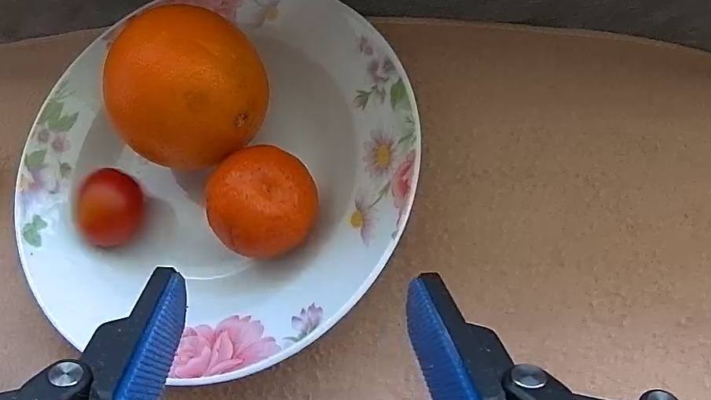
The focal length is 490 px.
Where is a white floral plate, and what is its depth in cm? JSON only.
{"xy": [343, 106], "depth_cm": 19.2}
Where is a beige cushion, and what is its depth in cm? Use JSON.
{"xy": [605, 205], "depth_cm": 16.4}
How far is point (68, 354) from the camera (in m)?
0.193
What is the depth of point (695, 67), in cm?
16.8
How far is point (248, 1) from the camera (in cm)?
21.5
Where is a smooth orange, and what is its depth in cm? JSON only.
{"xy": [181, 78], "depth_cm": 16.3}
